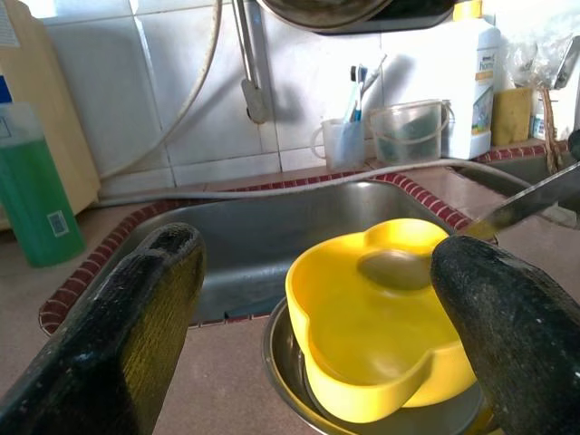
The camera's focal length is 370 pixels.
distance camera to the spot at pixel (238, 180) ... 0.641 meters
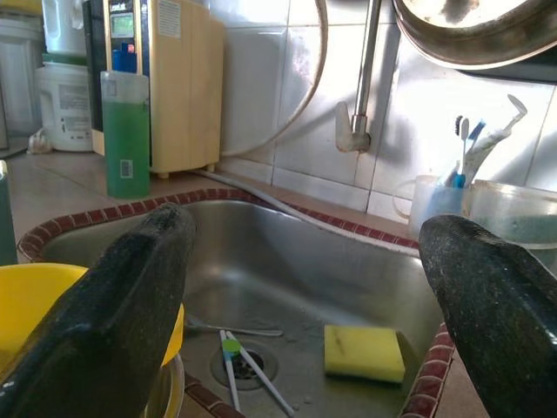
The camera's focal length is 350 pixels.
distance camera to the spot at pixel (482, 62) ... 0.410 meters
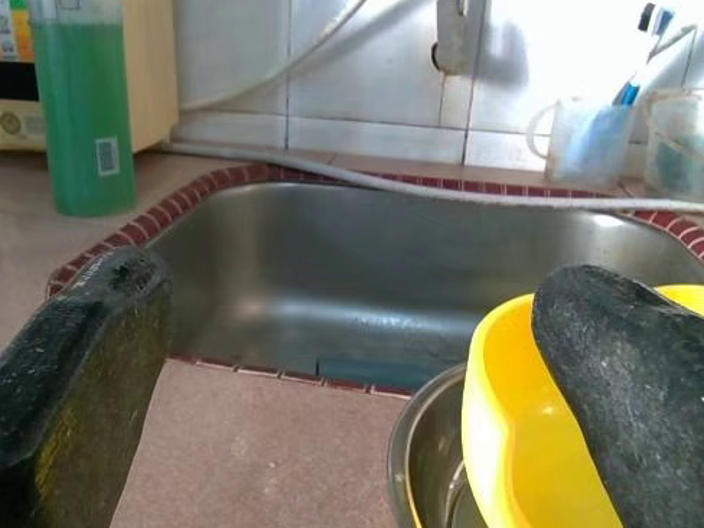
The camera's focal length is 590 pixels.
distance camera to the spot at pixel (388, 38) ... 0.583 meters
